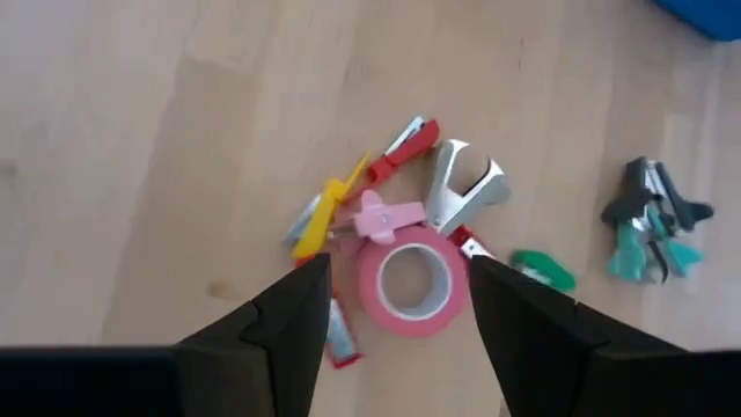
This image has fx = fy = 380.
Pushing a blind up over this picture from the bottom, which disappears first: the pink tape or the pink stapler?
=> The pink tape
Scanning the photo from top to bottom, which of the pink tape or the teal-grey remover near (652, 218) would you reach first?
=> The teal-grey remover
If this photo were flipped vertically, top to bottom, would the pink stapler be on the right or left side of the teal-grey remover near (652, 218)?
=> Left
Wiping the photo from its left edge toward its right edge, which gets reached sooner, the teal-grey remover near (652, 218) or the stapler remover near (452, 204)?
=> The stapler remover
